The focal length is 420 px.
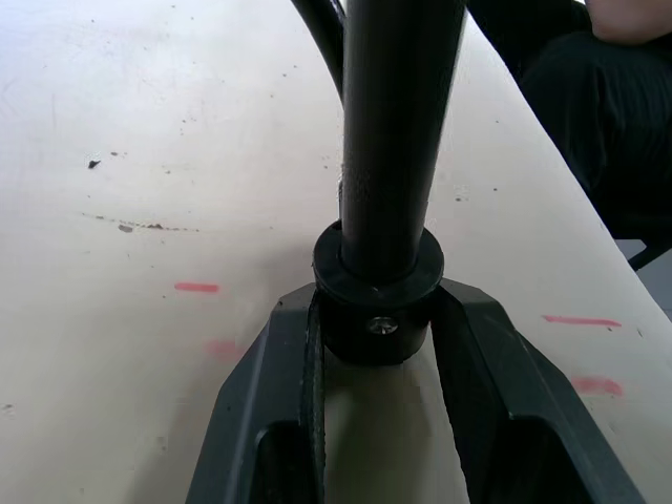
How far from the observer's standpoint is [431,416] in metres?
0.093

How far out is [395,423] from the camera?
0.298 feet

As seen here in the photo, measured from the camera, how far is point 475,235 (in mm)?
134

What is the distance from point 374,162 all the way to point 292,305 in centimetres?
3.3

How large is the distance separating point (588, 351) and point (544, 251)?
0.036 meters

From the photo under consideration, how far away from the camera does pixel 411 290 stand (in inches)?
3.11

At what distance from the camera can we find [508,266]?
0.126 metres

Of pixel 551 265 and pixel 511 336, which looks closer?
pixel 511 336

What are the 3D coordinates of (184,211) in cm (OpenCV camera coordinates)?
(-4.6, -1.0, 12.6)

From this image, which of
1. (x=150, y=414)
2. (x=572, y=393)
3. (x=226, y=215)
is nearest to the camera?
(x=572, y=393)

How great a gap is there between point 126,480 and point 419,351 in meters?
0.067

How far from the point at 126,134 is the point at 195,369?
0.322ft

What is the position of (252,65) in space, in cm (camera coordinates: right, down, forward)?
(-3.9, -8.3, 19.2)

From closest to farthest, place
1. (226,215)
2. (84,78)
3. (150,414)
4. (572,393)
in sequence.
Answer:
(572,393) < (150,414) < (226,215) < (84,78)

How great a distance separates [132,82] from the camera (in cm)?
17.2

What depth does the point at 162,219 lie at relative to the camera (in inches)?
4.84

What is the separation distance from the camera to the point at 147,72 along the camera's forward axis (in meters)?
0.178

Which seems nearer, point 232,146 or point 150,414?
point 150,414

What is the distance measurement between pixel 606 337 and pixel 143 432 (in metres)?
0.116

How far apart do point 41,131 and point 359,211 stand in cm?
13.4

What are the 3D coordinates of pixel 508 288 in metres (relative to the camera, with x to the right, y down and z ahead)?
(0.049, 0.012, 0.119)

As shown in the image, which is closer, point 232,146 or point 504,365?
point 504,365

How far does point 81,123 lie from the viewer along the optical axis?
151mm
